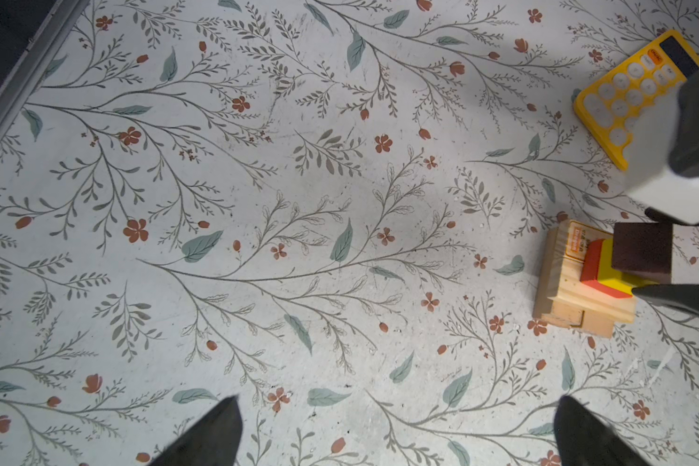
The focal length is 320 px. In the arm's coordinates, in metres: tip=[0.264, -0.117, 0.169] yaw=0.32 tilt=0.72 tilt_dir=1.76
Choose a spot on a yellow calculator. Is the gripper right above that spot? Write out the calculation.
Yellow calculator: pixel (652, 75)
Going straight down, the gripper lands at: (371, 357)
Error right in the image ≈ 0.273 m
Error up in the image ≈ 0.243 m
Image right, in the arm's axes = (cos(yaw), sin(yaw)) = (cos(0.32), sin(0.32)) = (0.949, 0.315)
Image up, in the arm's axes = (-sin(yaw), cos(yaw)) = (-0.315, 0.949)
Move = error right · image right + error up · image up = 0.273 · (0.949, 0.315) + 0.243 · (-0.315, 0.949) = (0.183, 0.317) m
Goal = tip + move = (0.264, -0.117) + (0.183, 0.317) = (0.447, 0.200) m
Length of the move = √(0.183² + 0.317²) = 0.366 m
Lined up (within 0.02 m)? 0.366 ≥ 0.02, so no
